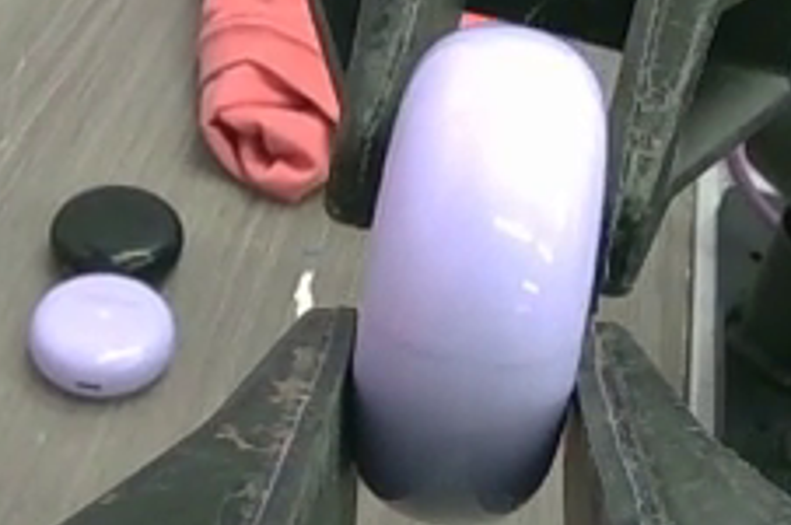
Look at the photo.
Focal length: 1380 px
how long the lilac disc at 495,166 in real life
Report lengths in mm. 45 mm
Does the lilac disc at 495,166 fit in 40 mm of space side to side? Answer yes or no. Yes
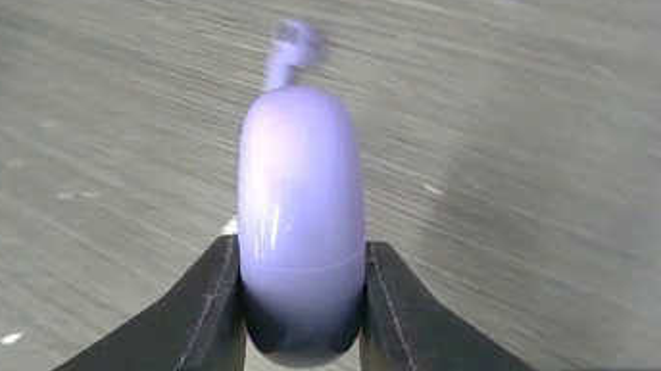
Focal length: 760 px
how long the lilac earbud at 300,168 in real life
Report lengths in mm. 45 mm
